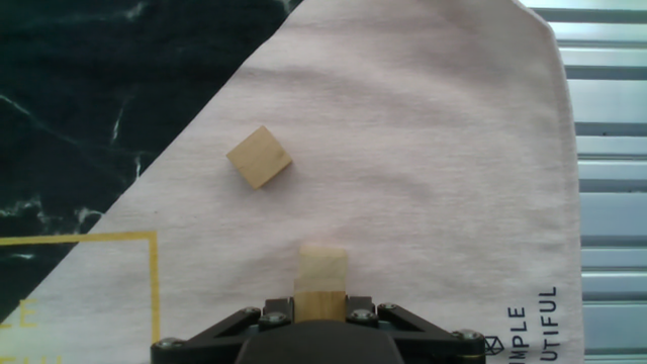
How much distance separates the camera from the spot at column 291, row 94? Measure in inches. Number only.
12.3
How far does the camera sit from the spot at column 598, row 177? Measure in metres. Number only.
0.324
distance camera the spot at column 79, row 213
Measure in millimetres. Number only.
307
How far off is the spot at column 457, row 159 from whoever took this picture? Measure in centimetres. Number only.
31.7
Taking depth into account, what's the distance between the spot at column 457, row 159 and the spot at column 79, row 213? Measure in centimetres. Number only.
25.9
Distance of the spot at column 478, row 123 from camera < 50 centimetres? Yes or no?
Yes.
